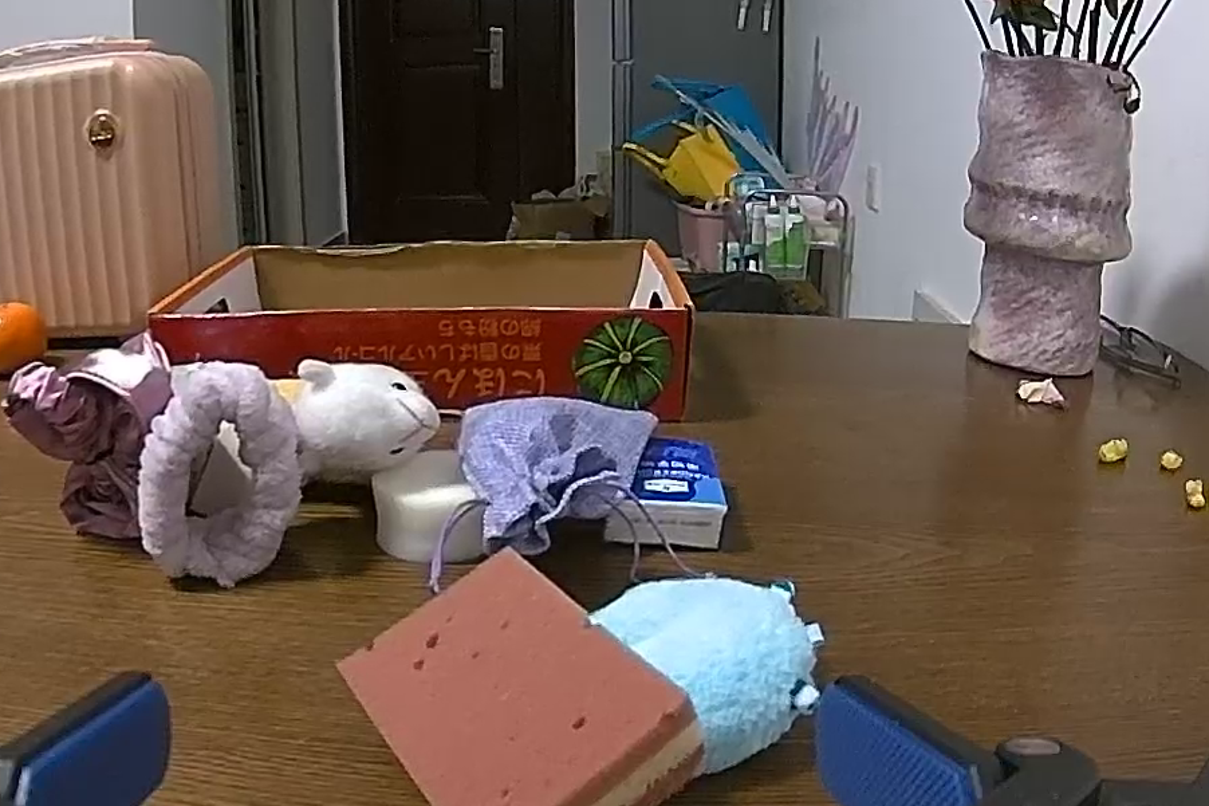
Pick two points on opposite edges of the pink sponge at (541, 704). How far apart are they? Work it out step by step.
Physical size ≈ 6.7 cm
Opposite edges: (423, 792), (621, 645)
Apparent size = √((621 - 423)² + (792 - 645)²) = 247 px
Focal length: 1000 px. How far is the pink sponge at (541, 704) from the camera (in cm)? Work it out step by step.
Distance from the camera = focal length × physical size / apparent size = 1000 × 6.7 / 247 = 27.1 cm
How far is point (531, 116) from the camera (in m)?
4.75
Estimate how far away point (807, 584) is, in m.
0.40
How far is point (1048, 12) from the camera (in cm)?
57.7
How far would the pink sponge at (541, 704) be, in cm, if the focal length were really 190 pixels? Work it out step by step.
Distance from the camera = focal length × physical size / apparent size = 190 × 6.7 / 247 = 5.2 cm
